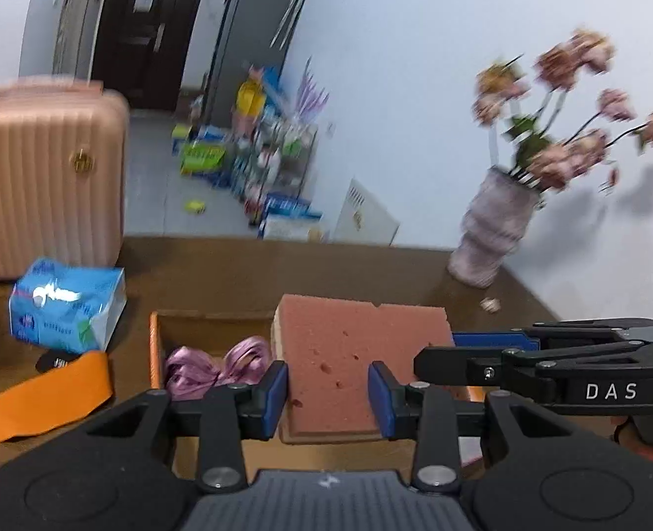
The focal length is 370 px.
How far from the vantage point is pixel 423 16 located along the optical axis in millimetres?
1193

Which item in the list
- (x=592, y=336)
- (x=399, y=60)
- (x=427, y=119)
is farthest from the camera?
(x=399, y=60)

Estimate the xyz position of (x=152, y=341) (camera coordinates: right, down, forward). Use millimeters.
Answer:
(-160, 68, 307)

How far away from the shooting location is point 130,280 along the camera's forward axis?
18.45 inches

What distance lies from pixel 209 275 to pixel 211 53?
436.7cm

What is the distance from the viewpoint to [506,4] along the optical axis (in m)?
0.830

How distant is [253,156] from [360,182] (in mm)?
964

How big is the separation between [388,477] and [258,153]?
232.8cm

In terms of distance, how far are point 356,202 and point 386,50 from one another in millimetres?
720

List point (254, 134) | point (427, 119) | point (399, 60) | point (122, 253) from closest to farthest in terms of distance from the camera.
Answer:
point (122, 253)
point (427, 119)
point (399, 60)
point (254, 134)

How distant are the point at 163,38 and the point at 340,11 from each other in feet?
9.407

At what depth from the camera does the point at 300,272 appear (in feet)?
1.982

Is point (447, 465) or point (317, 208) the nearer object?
point (447, 465)

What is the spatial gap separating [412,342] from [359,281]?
0.459m

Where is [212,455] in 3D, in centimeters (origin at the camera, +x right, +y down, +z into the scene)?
(-2.3, 3.8, 6.5)

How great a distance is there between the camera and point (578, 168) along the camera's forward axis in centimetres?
50.7

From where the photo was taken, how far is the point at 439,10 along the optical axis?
1.101m

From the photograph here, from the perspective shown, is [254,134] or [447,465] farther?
[254,134]

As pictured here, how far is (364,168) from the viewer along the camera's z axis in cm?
159.7

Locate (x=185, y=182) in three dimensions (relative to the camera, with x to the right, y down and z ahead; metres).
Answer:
(-1.042, -0.624, 2.555)

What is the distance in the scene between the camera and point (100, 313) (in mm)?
343

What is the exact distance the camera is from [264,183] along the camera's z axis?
7.031ft

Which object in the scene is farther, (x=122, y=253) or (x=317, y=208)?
(x=317, y=208)
